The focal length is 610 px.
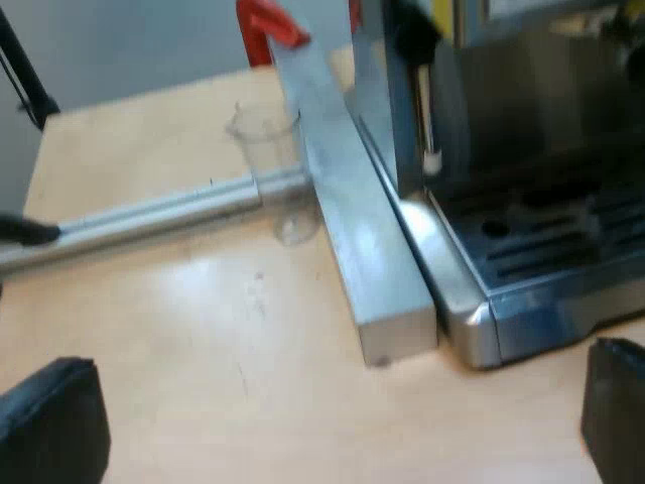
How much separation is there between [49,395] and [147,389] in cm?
35.4

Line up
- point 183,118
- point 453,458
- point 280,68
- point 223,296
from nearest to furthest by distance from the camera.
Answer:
point 453,458, point 223,296, point 280,68, point 183,118

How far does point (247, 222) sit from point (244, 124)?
103mm

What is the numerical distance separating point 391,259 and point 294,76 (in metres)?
0.284

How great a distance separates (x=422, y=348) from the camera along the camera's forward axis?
0.414 meters

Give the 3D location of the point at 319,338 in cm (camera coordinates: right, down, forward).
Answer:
(-0.8, 5.9, 44.3)

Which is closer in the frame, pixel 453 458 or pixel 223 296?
pixel 453 458

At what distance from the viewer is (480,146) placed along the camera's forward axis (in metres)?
0.439

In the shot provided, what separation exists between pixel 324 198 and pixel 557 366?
0.207m

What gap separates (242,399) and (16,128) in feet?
2.652

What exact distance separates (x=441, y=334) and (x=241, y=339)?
147 mm

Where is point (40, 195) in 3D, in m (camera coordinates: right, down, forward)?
(-0.295, -0.064, 0.627)

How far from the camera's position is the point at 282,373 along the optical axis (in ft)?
1.399

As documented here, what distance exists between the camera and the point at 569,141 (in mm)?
455

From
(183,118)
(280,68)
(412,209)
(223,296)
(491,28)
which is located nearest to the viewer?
(491,28)

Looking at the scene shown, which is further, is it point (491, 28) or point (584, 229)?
point (584, 229)

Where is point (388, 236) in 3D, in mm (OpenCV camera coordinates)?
(41, -15, 434)

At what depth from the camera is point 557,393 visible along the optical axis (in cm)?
38.3

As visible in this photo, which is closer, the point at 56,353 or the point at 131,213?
the point at 56,353

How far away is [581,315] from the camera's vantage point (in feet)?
1.243

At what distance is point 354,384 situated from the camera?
0.411 meters

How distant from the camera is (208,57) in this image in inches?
38.21

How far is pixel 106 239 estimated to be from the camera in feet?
1.733
